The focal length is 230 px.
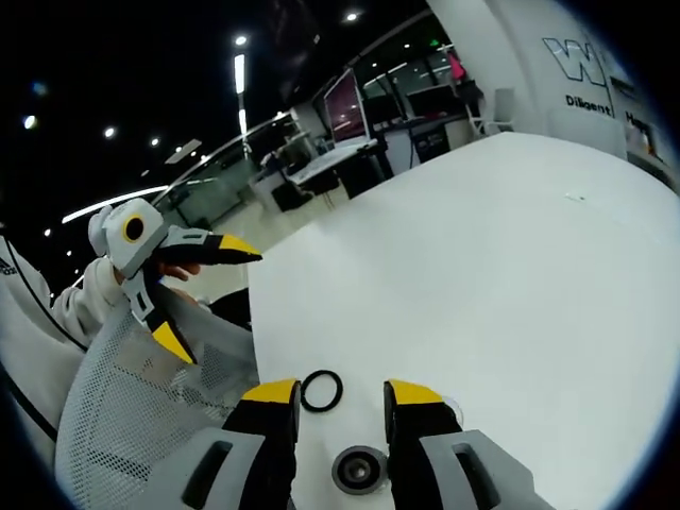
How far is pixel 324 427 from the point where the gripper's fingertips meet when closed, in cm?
9.1

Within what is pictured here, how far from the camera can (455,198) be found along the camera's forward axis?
37.8cm

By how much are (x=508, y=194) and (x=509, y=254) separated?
18.1 centimetres

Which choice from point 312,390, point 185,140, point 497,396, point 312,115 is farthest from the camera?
point 312,115

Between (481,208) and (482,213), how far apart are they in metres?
0.015

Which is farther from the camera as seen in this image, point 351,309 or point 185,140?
point 185,140

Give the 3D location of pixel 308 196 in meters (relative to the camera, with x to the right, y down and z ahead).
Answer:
(-0.620, -1.352, 3.880)

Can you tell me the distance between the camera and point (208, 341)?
255mm

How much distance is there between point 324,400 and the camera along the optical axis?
7.44 inches

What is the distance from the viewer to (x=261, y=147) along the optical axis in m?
3.342

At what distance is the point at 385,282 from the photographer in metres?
0.284

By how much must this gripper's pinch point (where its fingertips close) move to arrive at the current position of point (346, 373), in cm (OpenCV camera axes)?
(0.0, 3.9, 7.8)

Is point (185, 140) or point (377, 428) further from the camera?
point (185, 140)

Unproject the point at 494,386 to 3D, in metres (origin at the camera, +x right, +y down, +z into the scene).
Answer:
(0.122, 0.093, 0.133)

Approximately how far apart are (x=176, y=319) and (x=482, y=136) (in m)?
2.602

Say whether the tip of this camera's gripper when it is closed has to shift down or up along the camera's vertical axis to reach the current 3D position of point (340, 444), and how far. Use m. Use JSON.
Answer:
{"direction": "down", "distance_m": 0.085}

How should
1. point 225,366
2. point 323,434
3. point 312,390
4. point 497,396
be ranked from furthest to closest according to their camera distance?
point 225,366 → point 312,390 → point 323,434 → point 497,396

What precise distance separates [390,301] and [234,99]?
4.586m

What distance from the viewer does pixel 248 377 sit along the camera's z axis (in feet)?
0.869

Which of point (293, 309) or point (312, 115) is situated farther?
point (312, 115)

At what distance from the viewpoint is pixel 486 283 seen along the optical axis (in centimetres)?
21.3

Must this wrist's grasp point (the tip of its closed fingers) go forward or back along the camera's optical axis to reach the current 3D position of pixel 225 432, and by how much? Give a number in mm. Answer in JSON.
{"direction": "back", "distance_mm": 72}

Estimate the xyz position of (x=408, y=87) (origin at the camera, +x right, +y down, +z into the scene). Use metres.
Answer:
(1.084, -3.026, 2.672)

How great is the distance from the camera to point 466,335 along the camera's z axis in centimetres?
18.1

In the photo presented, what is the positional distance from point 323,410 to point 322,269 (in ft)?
0.761

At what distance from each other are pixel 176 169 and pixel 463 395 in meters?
5.817

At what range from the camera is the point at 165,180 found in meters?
3.644
